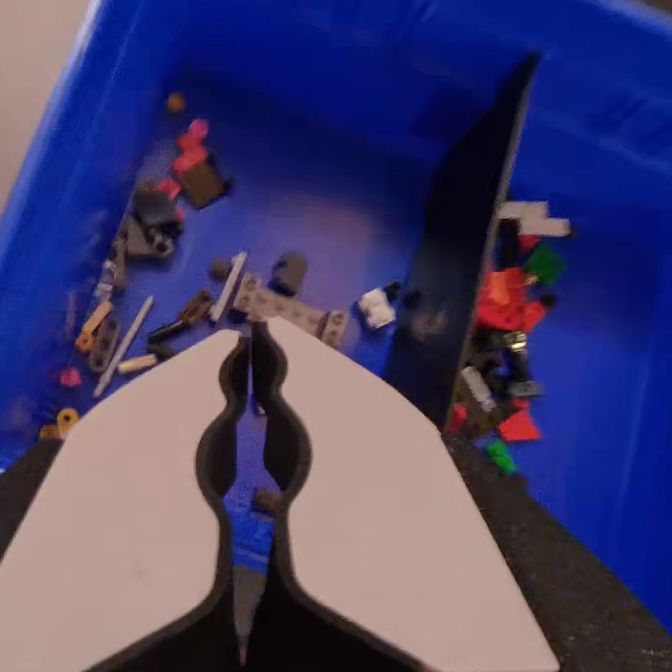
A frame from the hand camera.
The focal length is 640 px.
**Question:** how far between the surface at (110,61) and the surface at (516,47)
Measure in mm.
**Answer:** 149 millimetres.

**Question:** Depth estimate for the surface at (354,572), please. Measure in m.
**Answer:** 0.073 metres.

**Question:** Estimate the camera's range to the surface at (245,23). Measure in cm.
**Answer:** 26.8 centimetres.

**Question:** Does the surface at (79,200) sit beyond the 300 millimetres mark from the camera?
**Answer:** No.

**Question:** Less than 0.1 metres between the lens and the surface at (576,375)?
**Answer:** No.

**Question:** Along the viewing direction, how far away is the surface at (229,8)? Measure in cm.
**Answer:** 26.3 centimetres.

